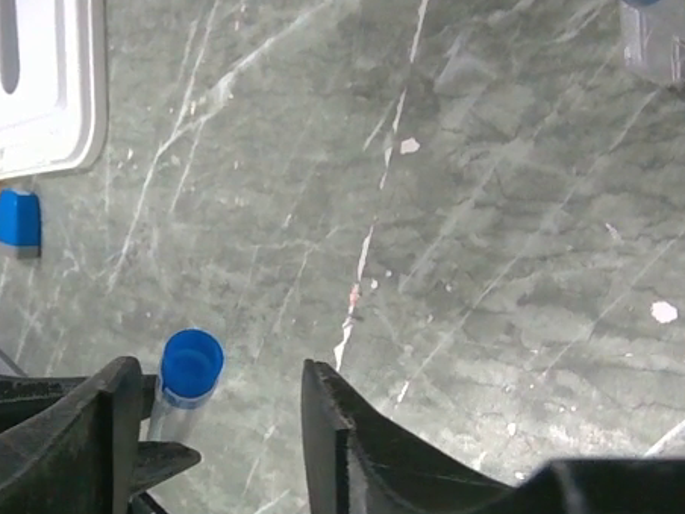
Which horizontal direction in the frame leads the blue cap at <193, 351> to the white lid?
left
Quick check: is the blue cap at <193, 351> less than 3 cm wide?
Yes.
The blue cap at <193, 351> stays put while the white lid is moved to it. Is that move closer to the camera or farther from the camera?
closer
Toward the blue cap at <193, 351>, does the white lid need to move up or down in the image?
down
